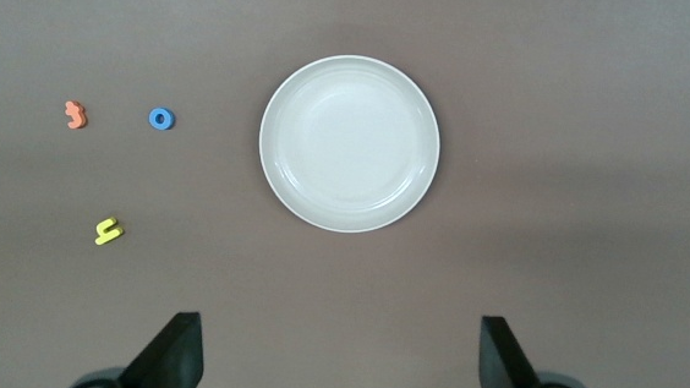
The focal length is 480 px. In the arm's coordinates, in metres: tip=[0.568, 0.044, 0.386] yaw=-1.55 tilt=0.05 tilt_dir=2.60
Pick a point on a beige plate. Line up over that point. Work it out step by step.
Beige plate: at (349, 143)
Going straight down, the gripper lands at: (373, 151)
Error right in the image ≈ -0.028 m
Error up in the image ≈ 0.009 m
Image right, in the arm's axes = (cos(yaw), sin(yaw)) = (cos(-1.55), sin(-1.55)) = (0.021, -1.000)
Image up, in the arm's axes = (-sin(yaw), cos(yaw)) = (1.000, 0.021)
Move = error right × image right + error up × image up = -0.028 × (0.021, -1.000) + 0.009 × (1.000, 0.021) = (0.008, 0.028) m
Target = tip + move = (0.568, 0.044) + (0.008, 0.028) = (0.576, 0.072) m
Length of the move = √(0.008² + 0.028²) = 0.029 m
Lined up before moving (within 0.02 m)? 0.029 ≥ 0.02, so no
